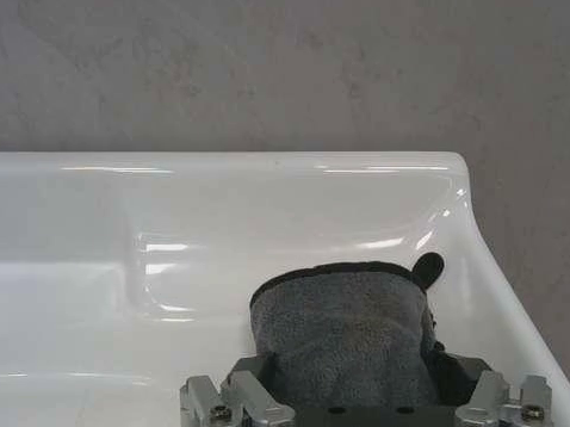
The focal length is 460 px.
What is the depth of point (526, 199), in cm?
37.1
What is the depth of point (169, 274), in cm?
29.2
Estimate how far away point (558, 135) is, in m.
0.339
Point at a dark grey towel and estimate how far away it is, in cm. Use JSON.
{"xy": [346, 327], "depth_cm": 19.8}
